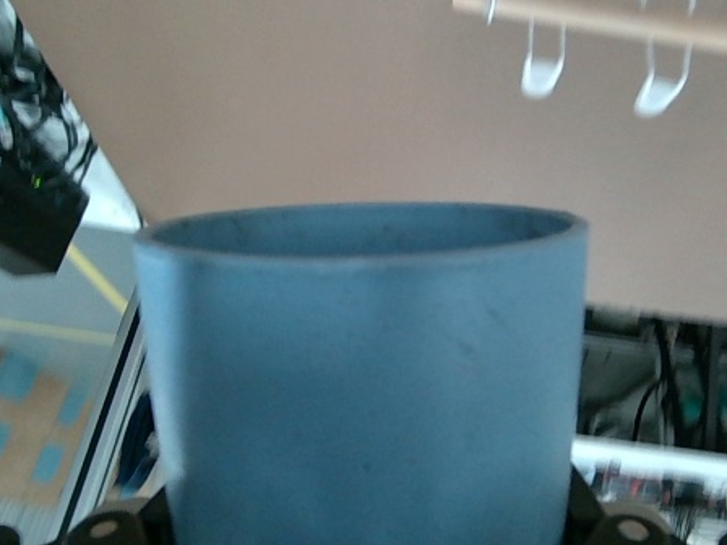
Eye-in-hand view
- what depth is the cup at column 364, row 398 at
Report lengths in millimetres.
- 81 mm.
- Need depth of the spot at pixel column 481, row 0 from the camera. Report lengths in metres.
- It's about 0.274 m away.
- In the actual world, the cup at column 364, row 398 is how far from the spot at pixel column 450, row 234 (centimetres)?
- About 6.3 cm apart.
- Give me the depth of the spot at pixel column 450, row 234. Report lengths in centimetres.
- I'd say 13.6 cm.
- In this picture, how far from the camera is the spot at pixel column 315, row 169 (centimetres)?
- I'd say 74.0 cm.
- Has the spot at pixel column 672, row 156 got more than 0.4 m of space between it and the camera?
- yes
